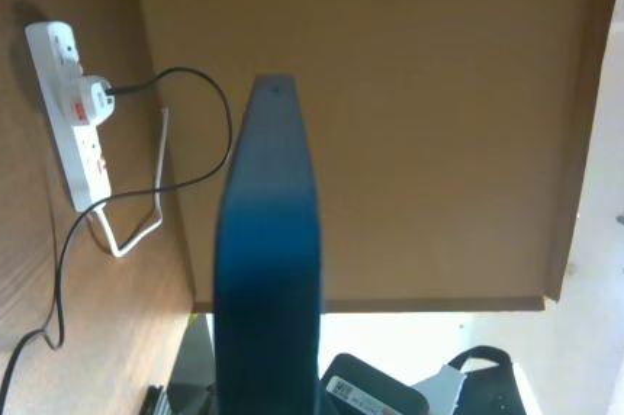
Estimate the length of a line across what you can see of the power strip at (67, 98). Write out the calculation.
Real size ≈ 19.4 cm
Edge pixels: (46, 23), (97, 200)
Apparent size = √((97 − 46)² + (200 − 23)²) = 184 px
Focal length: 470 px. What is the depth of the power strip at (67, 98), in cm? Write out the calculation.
Distance = focal length × real size / apparent size = 470 × 19.4 / 184 = 49.6 cm
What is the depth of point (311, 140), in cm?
88.6
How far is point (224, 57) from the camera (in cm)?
83.9
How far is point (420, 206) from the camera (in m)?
0.928
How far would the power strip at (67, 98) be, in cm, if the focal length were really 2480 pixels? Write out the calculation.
Distance = focal length × real size / apparent size = 2480 × 19.4 / 184 = 261.5 cm
